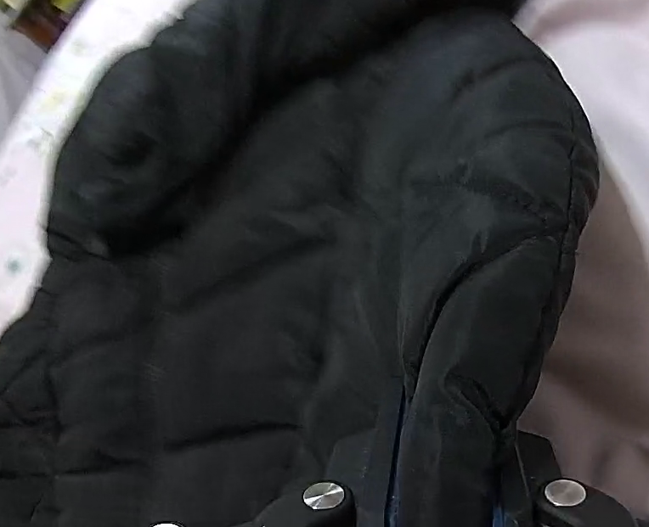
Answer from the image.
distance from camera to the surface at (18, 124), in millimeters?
917 mm
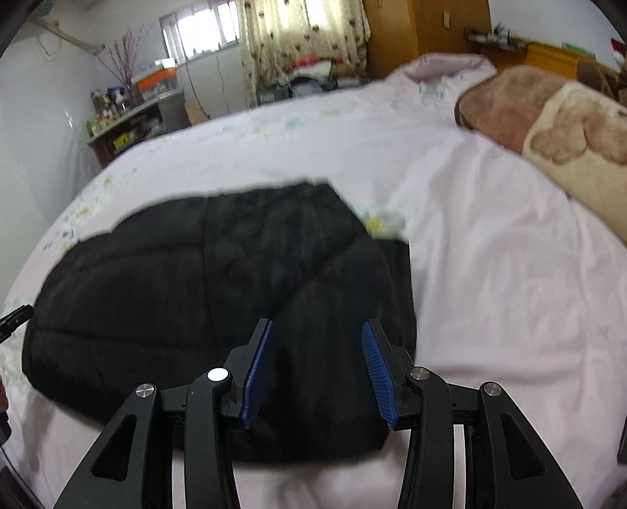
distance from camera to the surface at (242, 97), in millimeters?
1628 mm
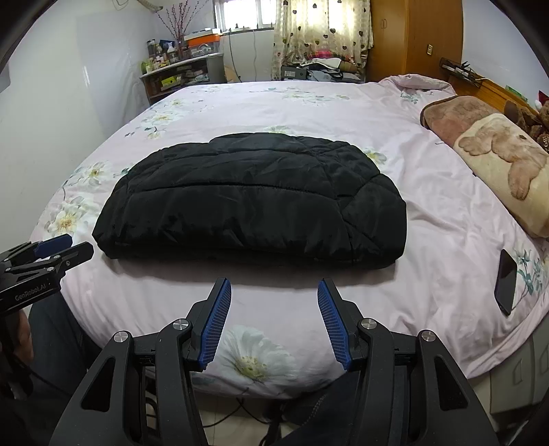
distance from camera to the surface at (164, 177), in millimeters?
273 mm
